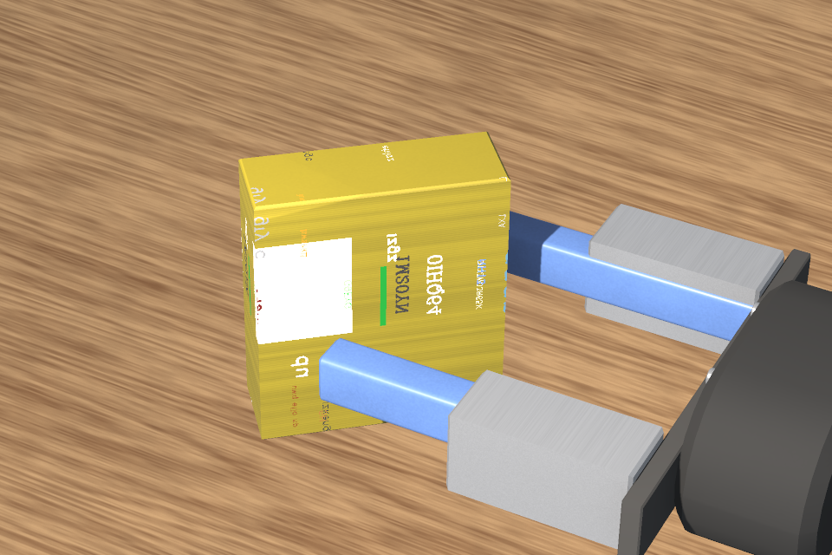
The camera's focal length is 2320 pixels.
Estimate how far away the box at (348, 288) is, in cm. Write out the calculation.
Actual span ≈ 7.8 cm
Edge pixels: (243, 300), (506, 270)
Span in pixels = √((506 - 243)² + (300 - 270)²) = 265 px
Depth = focal length × actual span / span in pixels = 2320 × 7.8 / 265 = 68.3 cm
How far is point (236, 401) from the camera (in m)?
2.050
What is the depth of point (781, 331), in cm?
63.4
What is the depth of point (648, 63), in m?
2.282
